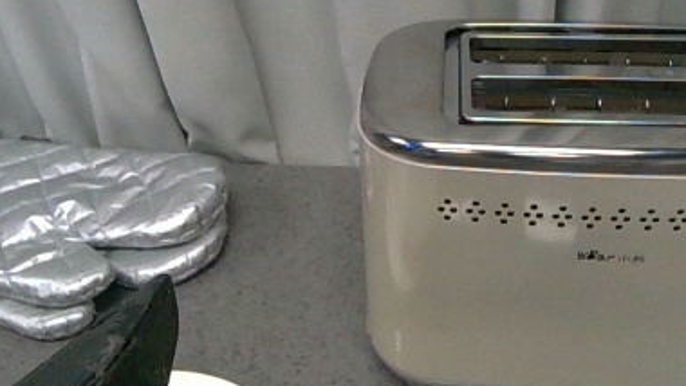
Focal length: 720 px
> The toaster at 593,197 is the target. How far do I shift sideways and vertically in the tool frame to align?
The gripper should go 78 millimetres right and 117 millimetres down.
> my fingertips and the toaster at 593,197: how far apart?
236 millimetres in a straight line.
